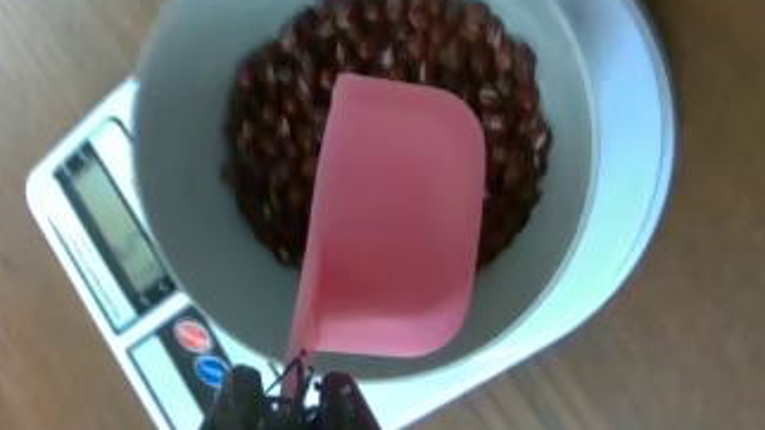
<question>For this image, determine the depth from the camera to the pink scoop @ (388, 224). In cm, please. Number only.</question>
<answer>11.9</answer>
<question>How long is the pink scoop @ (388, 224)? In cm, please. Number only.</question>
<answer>4.4</answer>
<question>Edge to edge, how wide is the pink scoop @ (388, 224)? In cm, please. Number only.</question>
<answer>2.8</answer>
